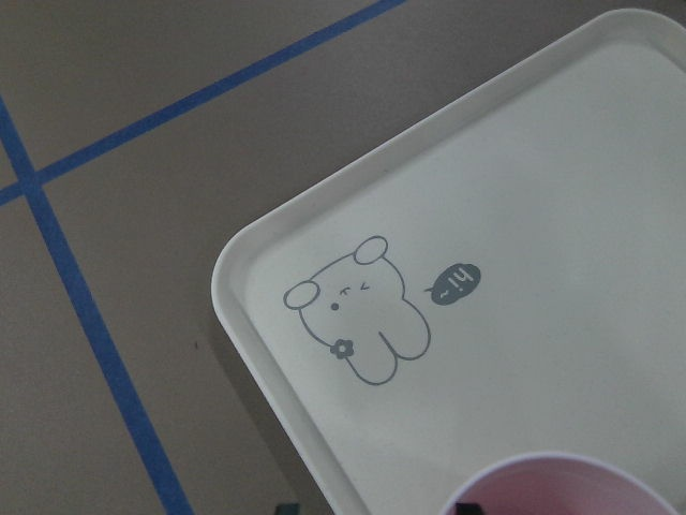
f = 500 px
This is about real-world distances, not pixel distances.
need distance the spot at x=112, y=398 to the spot at x=65, y=300
Answer in a sentence. The actual distance between the spot at x=112, y=398 and the spot at x=65, y=300 is close to 5.7 cm.
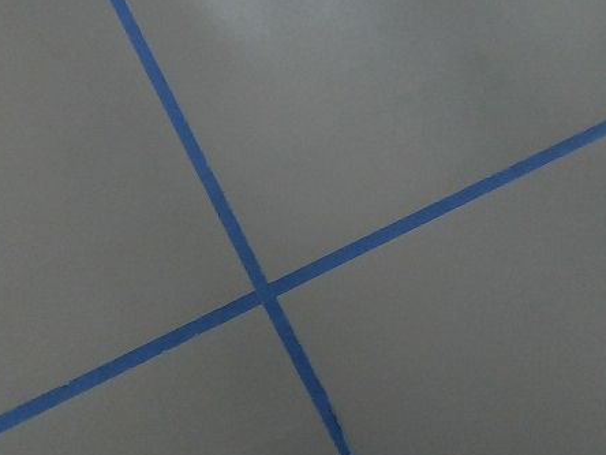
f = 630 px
need distance the spot at x=512, y=316 to the spot at x=36, y=230
Answer in a sentence. The actual distance between the spot at x=512, y=316 and the spot at x=36, y=230 is close to 31.7 cm.
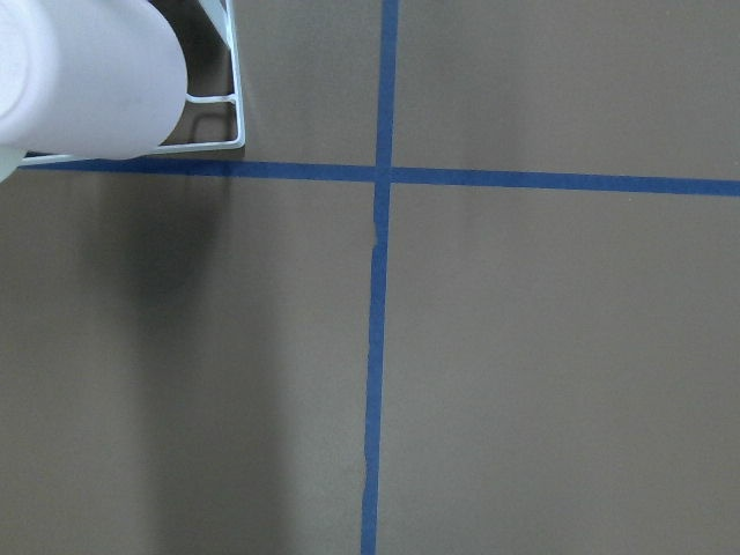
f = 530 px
need distance the spot at x=297, y=115 to the spot at x=191, y=503
Answer in a sentence. The actual distance between the spot at x=297, y=115 and the spot at x=191, y=503 is close to 25.6 cm.
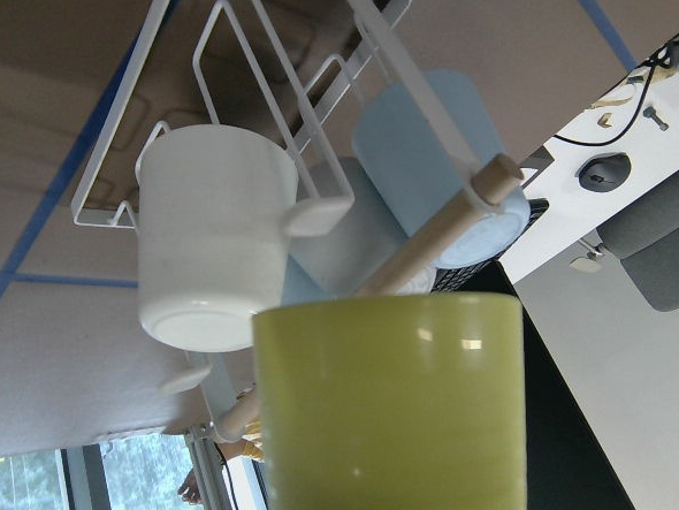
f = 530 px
need distance the spot at x=243, y=120 to the spot at x=55, y=259
Answer in a sentence. The actual distance between the spot at x=243, y=120 and the spot at x=55, y=259 is close to 18.1 cm.
